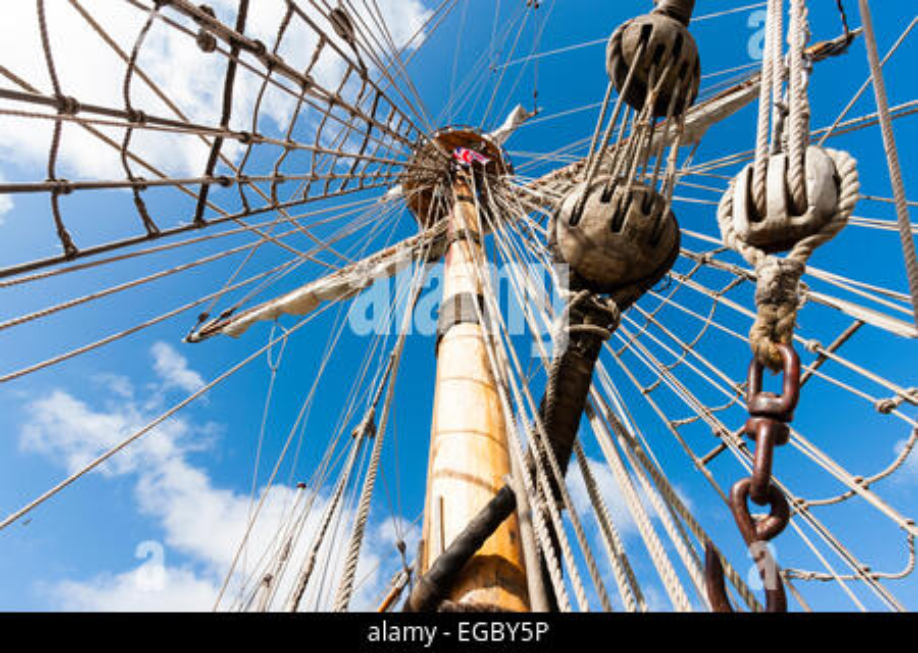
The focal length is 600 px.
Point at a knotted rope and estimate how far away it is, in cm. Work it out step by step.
Position in the image: (786, 268)
Opposite edges: (751, 345), (837, 152)
Span in the image = sqrt((837 - 751)**2 + (345 - 152)**2) = 211 px
Physical span ~ 33.8 cm
Distance from the camera = focal length * physical span / span in the image = 600 * 33.8 / 211 = 96.1 cm
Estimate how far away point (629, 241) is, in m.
1.425
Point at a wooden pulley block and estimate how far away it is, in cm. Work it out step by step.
Position in the image: (617, 233)
Opposite edges: (555, 221), (678, 245)
Span in the image = sqrt((678 - 555)**2 + (245 - 221)**2) = 125 px
Physical span ~ 29.9 cm
Distance from the camera = focal length * physical span / span in the image = 600 * 29.9 / 125 = 143.5 cm
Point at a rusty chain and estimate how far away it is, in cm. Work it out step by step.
Position in the image: (759, 484)
Opposite edges: (731, 611), (782, 345)
Span in the image = sqrt((782 - 731)**2 + (611 - 345)**2) = 271 px
Physical span ~ 37.5 cm
Distance from the camera = focal length * physical span / span in the image = 600 * 37.5 / 271 = 83.0 cm
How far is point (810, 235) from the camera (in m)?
1.015
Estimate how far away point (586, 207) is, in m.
1.490
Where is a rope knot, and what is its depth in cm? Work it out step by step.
Position in the image: (776, 309)
Opposite edges: (768, 366), (782, 260)
Span in the image = sqrt((782 - 768)**2 + (366 - 260)**2) = 107 px
Physical span ~ 16.9 cm
Distance from the camera = focal length * physical span / span in the image = 600 * 16.9 / 107 = 94.8 cm
